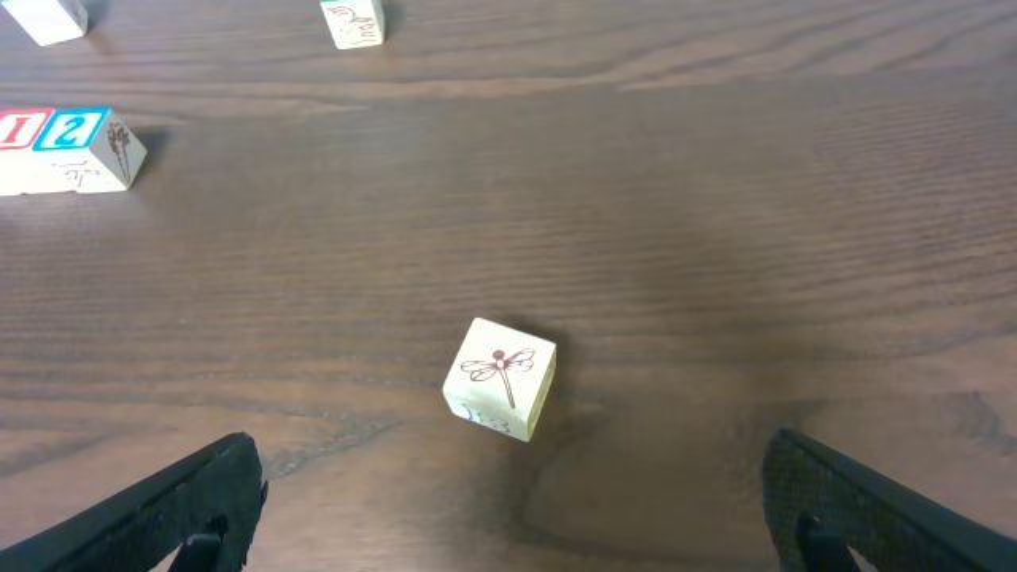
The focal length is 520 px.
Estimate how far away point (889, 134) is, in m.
0.26
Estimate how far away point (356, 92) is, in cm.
29.8
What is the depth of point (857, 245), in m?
0.22
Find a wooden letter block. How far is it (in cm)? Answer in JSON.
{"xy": [89, 150], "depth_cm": 24.6}
